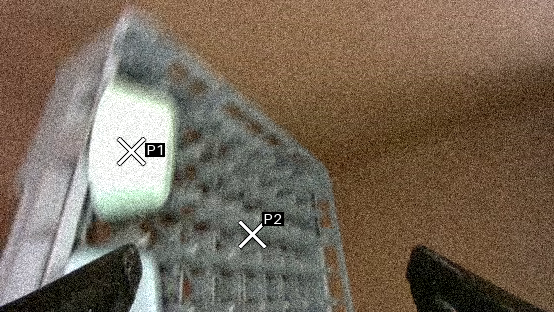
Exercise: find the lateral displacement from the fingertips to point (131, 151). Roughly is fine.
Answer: left: 11 cm
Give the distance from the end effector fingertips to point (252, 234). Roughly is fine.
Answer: 37 cm
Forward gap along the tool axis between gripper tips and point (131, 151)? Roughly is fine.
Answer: 12 cm
